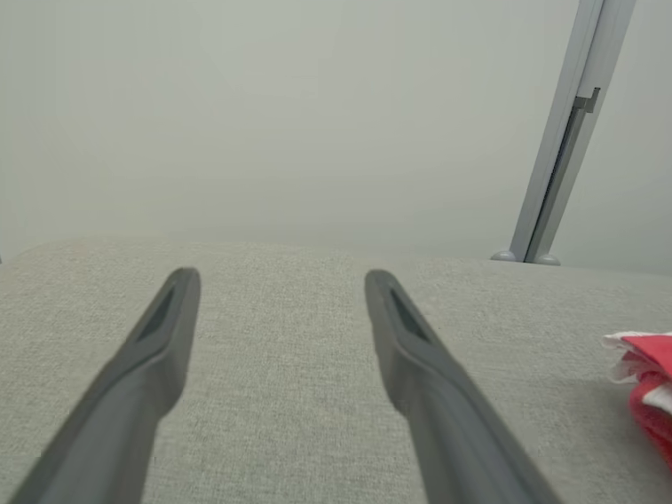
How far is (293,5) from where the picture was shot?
60.2cm

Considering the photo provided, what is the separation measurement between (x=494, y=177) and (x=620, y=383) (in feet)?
1.531

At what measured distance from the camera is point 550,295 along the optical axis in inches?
15.11

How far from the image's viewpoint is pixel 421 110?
0.658 metres

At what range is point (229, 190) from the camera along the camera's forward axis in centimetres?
73.6

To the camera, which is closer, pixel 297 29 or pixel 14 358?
pixel 14 358

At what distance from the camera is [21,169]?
742mm

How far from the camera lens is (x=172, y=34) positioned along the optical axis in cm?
62.5

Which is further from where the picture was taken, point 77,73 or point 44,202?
point 44,202

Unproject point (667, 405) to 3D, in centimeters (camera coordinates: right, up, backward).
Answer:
(15.0, -7.0, -20.7)

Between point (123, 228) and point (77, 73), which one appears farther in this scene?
point (123, 228)

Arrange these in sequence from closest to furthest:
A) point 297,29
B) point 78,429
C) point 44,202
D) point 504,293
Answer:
point 78,429
point 504,293
point 297,29
point 44,202

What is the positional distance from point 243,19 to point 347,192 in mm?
301

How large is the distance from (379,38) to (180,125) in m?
0.334

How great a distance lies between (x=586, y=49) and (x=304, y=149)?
414mm

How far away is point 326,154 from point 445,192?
0.200 meters

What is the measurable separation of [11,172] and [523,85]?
875 mm

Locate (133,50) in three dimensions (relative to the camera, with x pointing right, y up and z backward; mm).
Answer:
(-310, 311, -638)

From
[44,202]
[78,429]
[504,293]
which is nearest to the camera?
[78,429]

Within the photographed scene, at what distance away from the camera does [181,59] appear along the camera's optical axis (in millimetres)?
641

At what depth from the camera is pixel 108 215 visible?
774mm

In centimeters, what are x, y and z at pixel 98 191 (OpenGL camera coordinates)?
(-42.9, 11.1, -75.3)

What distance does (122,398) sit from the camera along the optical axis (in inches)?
2.62
